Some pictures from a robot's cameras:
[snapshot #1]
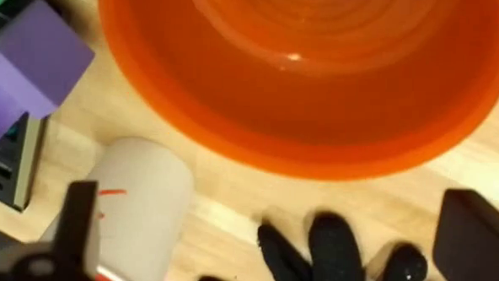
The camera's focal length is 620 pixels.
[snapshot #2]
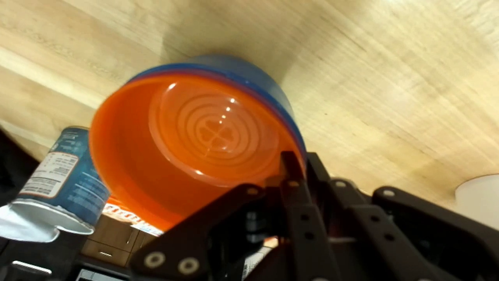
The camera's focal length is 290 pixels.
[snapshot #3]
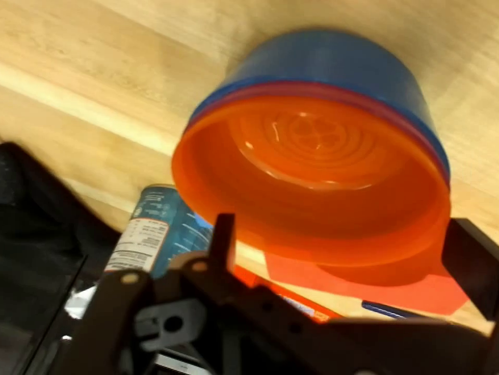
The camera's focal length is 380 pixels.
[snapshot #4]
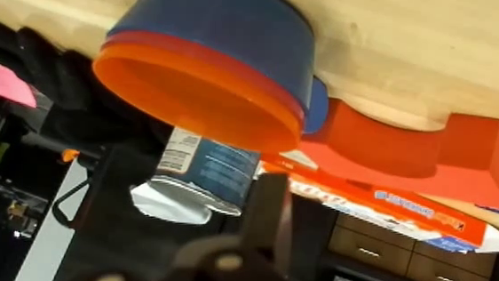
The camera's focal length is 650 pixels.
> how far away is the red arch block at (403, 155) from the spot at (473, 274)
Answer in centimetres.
About 257.6 centimetres.
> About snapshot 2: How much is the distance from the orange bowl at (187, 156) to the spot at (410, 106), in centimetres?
About 16.1 centimetres.
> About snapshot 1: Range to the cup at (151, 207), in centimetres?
About 32.1 centimetres.
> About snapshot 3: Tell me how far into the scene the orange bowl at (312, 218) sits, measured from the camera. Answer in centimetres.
About 21.0 centimetres.
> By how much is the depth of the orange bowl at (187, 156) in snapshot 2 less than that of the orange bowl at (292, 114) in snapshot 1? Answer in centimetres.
3.6 centimetres.
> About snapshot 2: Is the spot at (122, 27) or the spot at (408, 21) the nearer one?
The spot at (408, 21).
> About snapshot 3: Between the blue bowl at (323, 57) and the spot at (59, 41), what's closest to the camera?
The blue bowl at (323, 57).
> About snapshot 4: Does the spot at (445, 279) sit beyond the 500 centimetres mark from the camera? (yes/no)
No.
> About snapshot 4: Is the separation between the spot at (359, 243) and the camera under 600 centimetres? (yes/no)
Yes.
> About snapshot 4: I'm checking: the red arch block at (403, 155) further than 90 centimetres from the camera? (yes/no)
No.
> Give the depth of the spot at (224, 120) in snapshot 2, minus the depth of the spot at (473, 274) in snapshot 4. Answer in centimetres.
-259.7 centimetres.
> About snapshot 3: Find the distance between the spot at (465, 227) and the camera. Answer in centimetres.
About 14.0 centimetres.
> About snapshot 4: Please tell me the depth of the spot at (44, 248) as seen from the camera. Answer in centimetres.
About 578.9 centimetres.
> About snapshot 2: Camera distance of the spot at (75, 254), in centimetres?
About 205.9 centimetres.
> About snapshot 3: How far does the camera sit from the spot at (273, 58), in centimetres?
About 14.7 centimetres.
